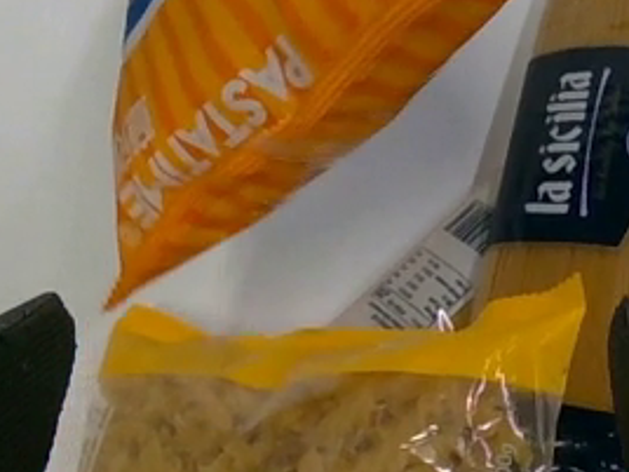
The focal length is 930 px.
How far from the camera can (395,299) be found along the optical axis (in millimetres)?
366

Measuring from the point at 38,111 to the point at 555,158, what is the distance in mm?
241

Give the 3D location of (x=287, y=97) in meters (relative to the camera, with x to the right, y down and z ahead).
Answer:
(-0.006, -0.032, 0.216)

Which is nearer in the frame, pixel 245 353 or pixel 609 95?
pixel 245 353

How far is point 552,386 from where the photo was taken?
252 mm

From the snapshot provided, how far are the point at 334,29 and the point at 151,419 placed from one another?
0.524 ft

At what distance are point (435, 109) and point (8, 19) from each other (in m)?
0.22

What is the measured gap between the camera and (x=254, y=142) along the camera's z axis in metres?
0.23

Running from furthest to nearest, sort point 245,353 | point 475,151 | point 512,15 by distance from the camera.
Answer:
point 512,15, point 475,151, point 245,353

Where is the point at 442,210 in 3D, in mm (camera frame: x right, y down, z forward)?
(57, -11, 403)

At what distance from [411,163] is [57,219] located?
16.0 cm

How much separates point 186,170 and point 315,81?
0.05 meters

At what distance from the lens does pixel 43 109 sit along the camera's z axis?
44.2cm

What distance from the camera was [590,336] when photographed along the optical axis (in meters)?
0.32

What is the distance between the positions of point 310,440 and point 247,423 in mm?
25

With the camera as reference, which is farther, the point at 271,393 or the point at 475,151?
the point at 475,151

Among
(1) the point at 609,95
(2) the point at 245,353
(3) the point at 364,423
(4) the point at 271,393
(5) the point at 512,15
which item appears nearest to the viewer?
(3) the point at 364,423

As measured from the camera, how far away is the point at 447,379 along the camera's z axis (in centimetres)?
25.5

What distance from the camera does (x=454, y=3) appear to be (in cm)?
18.9

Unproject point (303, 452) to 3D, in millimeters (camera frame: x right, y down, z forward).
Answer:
(-3, 63, 272)

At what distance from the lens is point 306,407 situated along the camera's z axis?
27.8cm

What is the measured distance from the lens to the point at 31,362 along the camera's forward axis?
0.14 metres
